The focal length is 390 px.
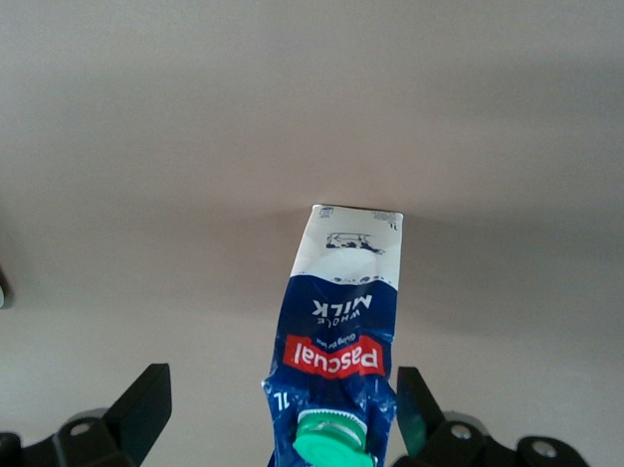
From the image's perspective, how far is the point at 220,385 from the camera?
1.524 feet

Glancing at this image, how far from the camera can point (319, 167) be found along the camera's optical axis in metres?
0.309

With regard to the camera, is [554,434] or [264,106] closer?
[264,106]

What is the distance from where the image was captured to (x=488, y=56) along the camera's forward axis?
25.1cm

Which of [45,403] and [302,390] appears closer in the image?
[302,390]

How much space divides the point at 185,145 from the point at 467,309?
0.941 feet

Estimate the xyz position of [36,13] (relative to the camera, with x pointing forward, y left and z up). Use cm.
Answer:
(28.9, 20.7, 16.6)

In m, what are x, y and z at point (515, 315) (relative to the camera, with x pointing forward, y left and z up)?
(0.344, -0.183, -0.074)

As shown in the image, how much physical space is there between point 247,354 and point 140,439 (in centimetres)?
31.5

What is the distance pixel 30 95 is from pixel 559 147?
420 millimetres

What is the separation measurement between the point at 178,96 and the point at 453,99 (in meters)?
0.206

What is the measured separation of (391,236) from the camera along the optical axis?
0.275 m

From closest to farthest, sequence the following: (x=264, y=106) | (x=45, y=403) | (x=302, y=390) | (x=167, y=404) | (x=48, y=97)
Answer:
(x=167, y=404) → (x=302, y=390) → (x=264, y=106) → (x=48, y=97) → (x=45, y=403)

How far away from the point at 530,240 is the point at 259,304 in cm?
25.3

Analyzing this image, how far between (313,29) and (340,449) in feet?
0.826

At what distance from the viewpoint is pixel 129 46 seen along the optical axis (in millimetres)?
288

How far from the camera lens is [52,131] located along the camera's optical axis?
0.336 meters

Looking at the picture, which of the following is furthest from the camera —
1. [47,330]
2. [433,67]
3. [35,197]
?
[47,330]

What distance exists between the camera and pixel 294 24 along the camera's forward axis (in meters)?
0.262

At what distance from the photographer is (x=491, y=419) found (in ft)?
1.355

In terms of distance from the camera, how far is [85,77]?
1.005 feet

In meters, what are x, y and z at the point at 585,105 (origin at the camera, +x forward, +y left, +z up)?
(0.255, -0.183, 0.086)
